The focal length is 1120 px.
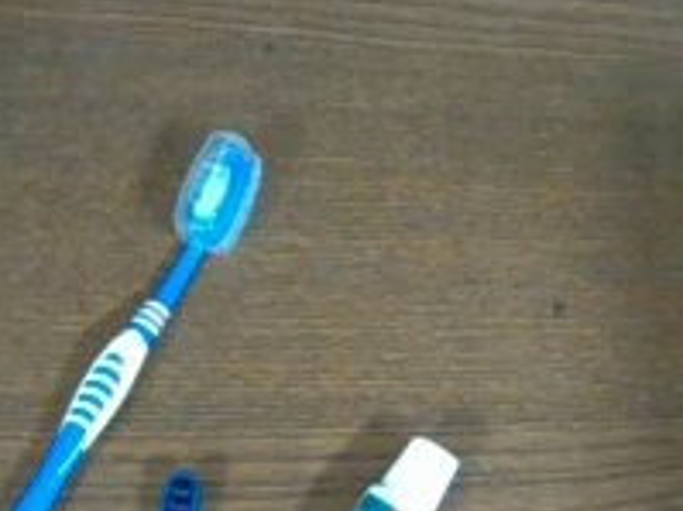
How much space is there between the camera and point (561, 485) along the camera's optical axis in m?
0.340

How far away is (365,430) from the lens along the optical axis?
1.146 feet

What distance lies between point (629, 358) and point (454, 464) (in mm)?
72

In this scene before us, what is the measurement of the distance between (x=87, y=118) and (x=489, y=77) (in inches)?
5.42

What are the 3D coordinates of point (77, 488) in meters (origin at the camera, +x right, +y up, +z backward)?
(-0.080, -0.072, -0.345)

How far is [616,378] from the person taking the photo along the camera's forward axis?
1.159 feet

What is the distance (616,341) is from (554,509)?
6.0cm

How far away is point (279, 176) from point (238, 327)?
5.5 centimetres

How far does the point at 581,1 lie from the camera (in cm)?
40.9

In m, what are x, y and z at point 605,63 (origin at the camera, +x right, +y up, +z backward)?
(0.095, 0.068, -0.399)

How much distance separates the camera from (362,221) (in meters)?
0.378

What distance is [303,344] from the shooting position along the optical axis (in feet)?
1.186

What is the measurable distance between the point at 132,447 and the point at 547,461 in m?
0.130

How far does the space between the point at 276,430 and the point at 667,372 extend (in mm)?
128

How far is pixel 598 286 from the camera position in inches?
14.41

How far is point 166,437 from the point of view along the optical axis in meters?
0.351

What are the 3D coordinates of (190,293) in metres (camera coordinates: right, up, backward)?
(-0.048, -0.013, -0.369)

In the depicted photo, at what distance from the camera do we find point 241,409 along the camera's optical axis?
0.353 metres
